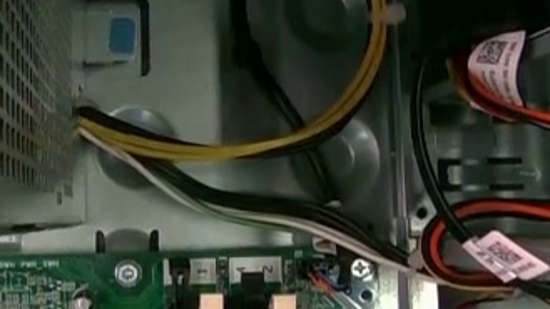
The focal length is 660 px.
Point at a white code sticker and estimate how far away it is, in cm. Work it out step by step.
Position in the image: (495, 57)
Endpoints: (496, 93), (497, 35)
Size in the image = sqrt((497 - 496)^2 + (93 - 35)^2) = 58 px
Real size ≈ 1.4 cm
Depth = focal length * real size / size in the image = 660 * 1.4 / 58 = 15.9 cm
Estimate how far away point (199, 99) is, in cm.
22.1
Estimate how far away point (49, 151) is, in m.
0.13
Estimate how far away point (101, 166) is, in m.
0.22
